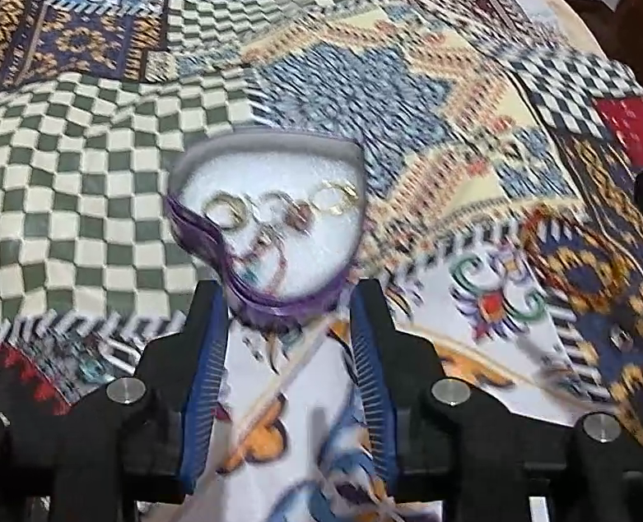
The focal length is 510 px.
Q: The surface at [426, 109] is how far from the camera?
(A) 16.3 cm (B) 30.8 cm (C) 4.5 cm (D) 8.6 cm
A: (B)
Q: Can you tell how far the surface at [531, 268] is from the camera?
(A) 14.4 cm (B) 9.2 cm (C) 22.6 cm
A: (C)
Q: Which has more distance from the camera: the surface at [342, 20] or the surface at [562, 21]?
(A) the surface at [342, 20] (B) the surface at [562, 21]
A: (B)
